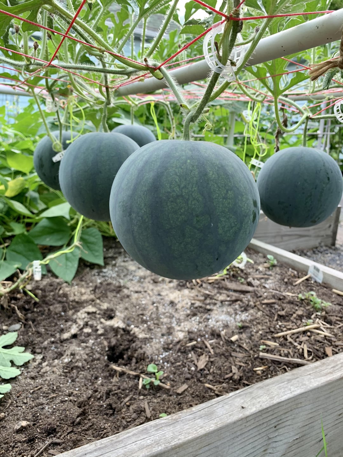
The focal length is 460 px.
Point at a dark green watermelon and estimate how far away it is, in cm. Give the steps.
Location: (184, 207)
Edges: (110, 200), (258, 215)
Span in the image = sqrt((258 - 110)^2 + (215 - 200)^2) = 149 px
Physical span: about 18.7 cm
Distance = focal length * physical span / span in the image = 460 * 18.7 / 149 = 57.7 cm
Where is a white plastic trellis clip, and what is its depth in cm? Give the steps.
Location: (213, 52)
Edges: (212, 25), (233, 80)
Span in the image = sqrt((233 - 212)^2 + (80 - 25)^2) = 59 px
Physical span: about 7.1 cm
Distance = focal length * physical span / span in the image = 460 * 7.1 / 59 = 55.4 cm
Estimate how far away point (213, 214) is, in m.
0.57
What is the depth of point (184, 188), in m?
0.57
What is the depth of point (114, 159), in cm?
78.3
